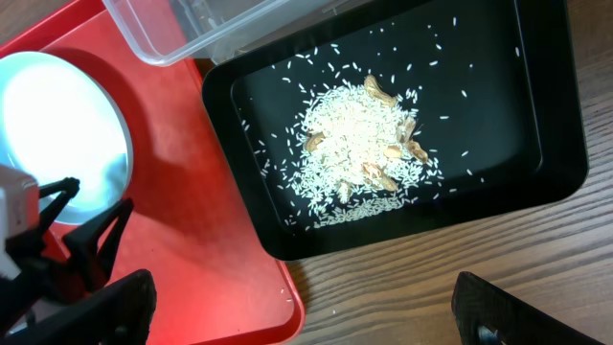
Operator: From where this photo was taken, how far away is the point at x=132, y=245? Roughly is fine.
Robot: 15 inches
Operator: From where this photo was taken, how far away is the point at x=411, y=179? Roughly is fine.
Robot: 11 inches
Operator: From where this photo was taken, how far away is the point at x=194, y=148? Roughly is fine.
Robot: 13 inches
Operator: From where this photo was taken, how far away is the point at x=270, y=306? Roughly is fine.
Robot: 14 inches
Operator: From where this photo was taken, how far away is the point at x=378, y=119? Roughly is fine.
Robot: 11 inches
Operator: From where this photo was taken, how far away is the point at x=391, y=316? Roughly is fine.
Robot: 13 inches
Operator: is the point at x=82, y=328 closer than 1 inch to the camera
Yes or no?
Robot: no
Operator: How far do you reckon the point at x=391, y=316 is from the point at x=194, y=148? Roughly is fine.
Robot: 11 inches
